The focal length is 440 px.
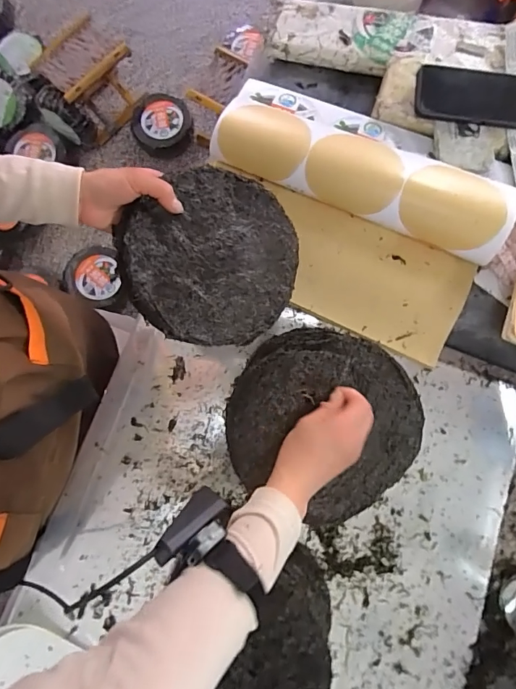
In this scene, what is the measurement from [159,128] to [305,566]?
128.8 centimetres

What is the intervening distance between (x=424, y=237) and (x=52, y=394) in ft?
1.698

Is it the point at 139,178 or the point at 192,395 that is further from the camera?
the point at 192,395

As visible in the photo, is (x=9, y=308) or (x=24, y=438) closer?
(x=24, y=438)

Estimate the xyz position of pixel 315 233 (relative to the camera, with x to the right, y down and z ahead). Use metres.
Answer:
(0.085, -0.168, 0.636)

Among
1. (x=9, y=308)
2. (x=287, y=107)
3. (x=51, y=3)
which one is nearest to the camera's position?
(x=9, y=308)

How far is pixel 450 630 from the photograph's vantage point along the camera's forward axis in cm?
63.6

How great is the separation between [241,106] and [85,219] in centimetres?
33.8

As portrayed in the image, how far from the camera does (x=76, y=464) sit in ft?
2.143

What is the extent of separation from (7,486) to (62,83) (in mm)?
1279

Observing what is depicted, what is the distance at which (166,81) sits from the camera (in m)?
1.459

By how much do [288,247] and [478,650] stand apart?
0.586 meters

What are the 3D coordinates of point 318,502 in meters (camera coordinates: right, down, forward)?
(0.070, 0.178, 0.533)

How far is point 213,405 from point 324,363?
19.2cm

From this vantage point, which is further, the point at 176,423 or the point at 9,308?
the point at 176,423

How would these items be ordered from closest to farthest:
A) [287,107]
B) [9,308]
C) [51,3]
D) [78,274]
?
[9,308] → [287,107] → [78,274] → [51,3]

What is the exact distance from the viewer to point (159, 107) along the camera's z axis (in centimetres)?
134.4

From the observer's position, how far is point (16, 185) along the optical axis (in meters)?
0.411

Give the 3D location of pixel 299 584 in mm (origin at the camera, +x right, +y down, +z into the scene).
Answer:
(48, 274, 550)

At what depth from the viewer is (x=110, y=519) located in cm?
64.7

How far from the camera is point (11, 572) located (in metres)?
0.511

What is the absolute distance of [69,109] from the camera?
48.78 inches

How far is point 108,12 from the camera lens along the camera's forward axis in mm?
1565
